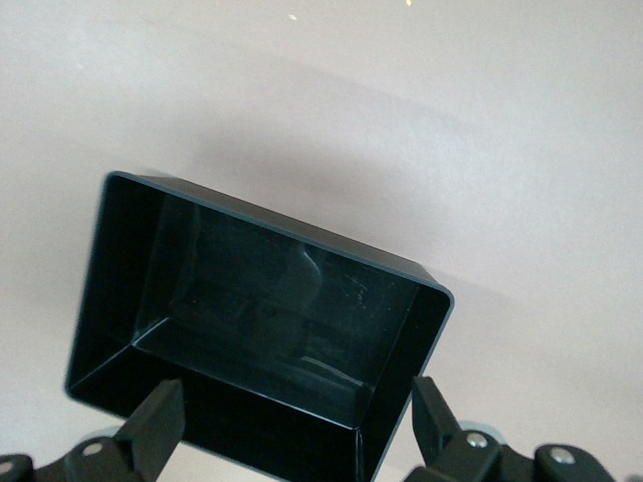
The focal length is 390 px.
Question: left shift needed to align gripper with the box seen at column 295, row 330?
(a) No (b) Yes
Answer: (b) Yes

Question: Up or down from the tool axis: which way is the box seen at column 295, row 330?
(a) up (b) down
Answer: (b) down

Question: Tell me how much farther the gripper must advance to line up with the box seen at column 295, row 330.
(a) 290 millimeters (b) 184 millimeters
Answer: (a) 290 millimeters

